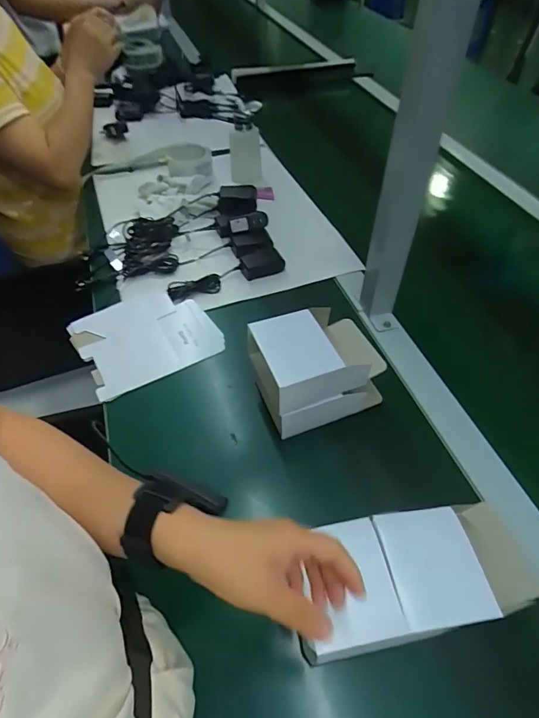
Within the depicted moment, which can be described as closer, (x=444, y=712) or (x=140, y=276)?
(x=444, y=712)

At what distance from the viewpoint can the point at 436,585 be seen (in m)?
0.385

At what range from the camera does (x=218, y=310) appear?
2.270 feet

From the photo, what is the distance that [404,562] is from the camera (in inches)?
15.88

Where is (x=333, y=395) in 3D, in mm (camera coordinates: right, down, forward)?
(76, 43, 512)

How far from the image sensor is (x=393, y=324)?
65.9 centimetres

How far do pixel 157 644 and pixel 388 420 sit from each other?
1.252ft

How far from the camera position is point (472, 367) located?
2.916ft

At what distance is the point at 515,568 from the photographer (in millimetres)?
478

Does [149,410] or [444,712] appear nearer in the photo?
[444,712]

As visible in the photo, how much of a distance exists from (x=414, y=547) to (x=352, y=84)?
1.364 meters

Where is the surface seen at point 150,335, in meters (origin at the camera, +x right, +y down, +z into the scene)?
(-0.179, -0.035, 0.646)

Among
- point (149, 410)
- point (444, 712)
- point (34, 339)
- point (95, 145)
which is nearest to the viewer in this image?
point (444, 712)

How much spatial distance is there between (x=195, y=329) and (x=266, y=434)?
19.0 centimetres

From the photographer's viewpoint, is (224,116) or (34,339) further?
(224,116)

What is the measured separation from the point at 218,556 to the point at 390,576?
195 millimetres

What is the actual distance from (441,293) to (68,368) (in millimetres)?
762

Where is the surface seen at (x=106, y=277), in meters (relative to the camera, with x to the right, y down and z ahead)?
(-0.281, -0.141, 0.739)

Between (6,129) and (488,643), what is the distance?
1049mm

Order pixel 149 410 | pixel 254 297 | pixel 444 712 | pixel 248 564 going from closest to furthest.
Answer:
pixel 248 564
pixel 444 712
pixel 149 410
pixel 254 297

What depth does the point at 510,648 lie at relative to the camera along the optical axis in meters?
0.460

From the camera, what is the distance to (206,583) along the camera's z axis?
285mm

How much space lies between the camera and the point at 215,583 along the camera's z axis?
0.283 meters
